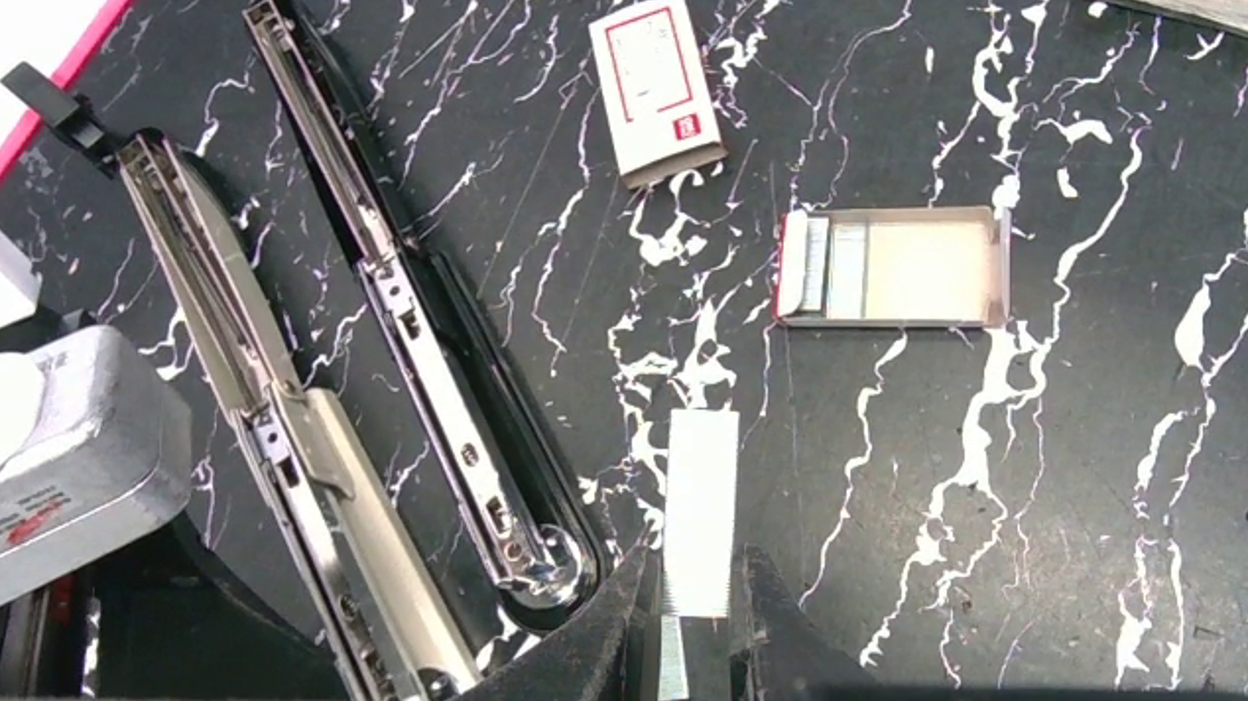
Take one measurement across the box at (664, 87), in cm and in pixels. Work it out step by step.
Physical span ≈ 3.8 cm
Edge pixels: (605, 103), (703, 78)
Span in the image = √((703 − 605)² + (103 − 78)²) = 101 px
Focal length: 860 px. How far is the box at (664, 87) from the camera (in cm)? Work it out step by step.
Distance = focal length × physical span / span in the image = 860 × 3.8 / 101 = 32.4 cm
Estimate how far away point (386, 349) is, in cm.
33.1
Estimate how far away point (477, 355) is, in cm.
30.6
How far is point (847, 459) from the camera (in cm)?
28.4
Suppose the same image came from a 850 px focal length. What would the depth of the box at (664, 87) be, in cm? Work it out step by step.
Distance = focal length × physical span / span in the image = 850 × 3.8 / 101 = 32.0 cm
